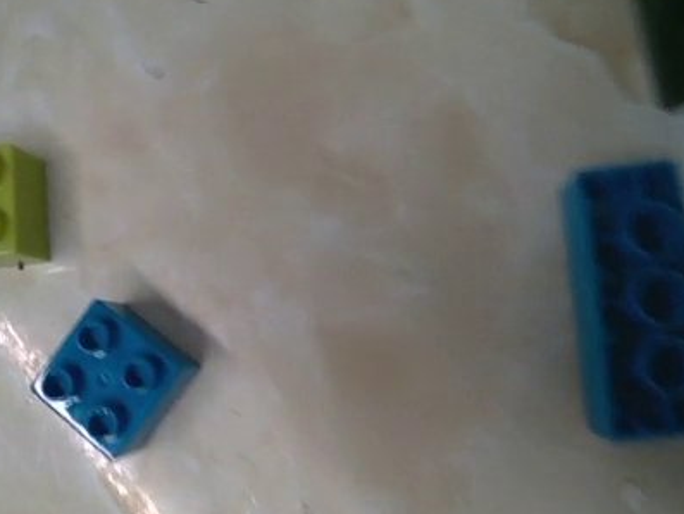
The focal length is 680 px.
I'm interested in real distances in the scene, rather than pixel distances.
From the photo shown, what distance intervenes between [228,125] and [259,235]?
34 millimetres

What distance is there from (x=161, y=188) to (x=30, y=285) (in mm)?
50

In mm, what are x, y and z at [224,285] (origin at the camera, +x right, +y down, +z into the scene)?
(-34, 8, 194)

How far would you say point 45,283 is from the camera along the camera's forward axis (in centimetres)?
19.9

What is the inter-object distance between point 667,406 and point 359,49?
0.124 metres

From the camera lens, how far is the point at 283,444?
18.7 centimetres

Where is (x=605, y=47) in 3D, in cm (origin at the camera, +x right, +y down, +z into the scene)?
(7.1, -5.6, 19.4)

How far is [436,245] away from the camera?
19.1cm

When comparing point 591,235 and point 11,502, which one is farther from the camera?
point 11,502

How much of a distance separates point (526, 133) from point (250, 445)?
0.115m

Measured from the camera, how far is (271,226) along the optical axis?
0.641 ft

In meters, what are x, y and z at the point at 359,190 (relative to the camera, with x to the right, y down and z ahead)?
(0.004, -0.018, 0.195)

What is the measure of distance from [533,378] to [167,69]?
13.7cm

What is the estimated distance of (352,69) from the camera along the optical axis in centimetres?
19.9

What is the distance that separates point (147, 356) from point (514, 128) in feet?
0.384

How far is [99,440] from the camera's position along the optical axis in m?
0.170

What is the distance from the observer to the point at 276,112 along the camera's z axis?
0.200m

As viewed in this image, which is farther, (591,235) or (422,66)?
(422,66)

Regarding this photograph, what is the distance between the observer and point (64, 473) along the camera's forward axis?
0.626ft

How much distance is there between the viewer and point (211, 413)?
0.622 ft
